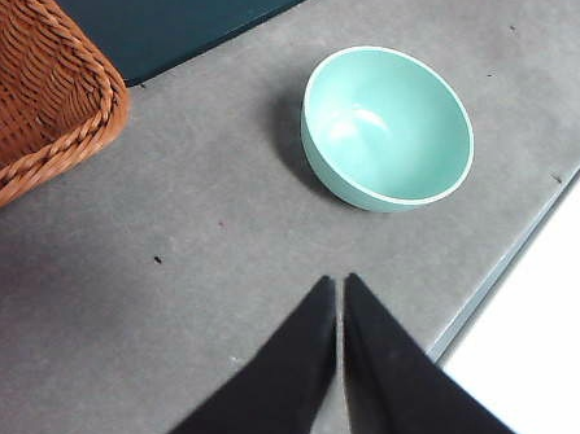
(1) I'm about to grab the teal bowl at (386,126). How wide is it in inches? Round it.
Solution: 5
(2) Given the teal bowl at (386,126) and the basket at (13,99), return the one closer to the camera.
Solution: basket
